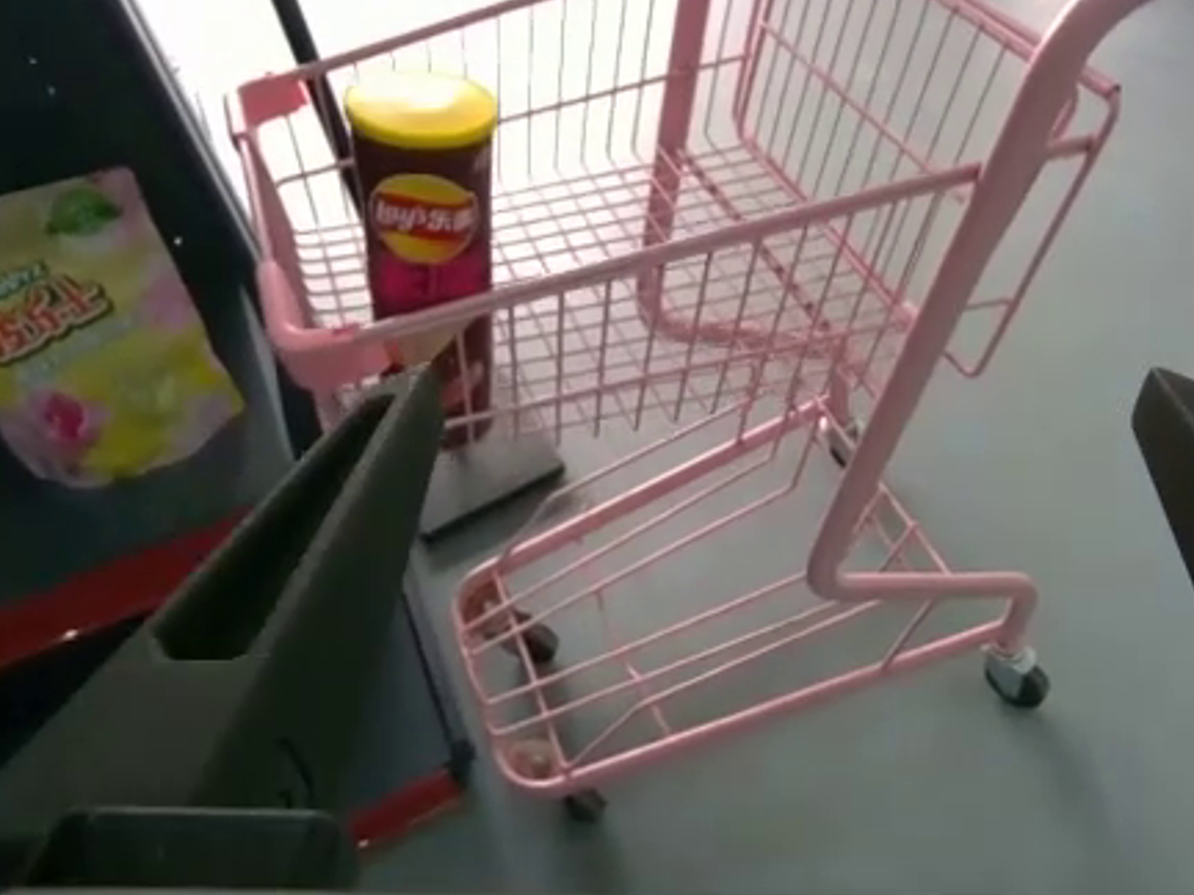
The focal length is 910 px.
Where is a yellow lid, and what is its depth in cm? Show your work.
Location: (407, 109)
Opposite edges: (346, 110), (496, 110)
Span in pixels = 496 − 346 = 150 px
Real span ≈ 6.5 cm
Depth = focal length × real span ÷ span in pixels = 910 × 6.5 ÷ 150 = 39.4 cm
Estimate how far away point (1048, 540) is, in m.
1.250
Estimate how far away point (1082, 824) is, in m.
0.998
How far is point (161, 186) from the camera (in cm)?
74.8
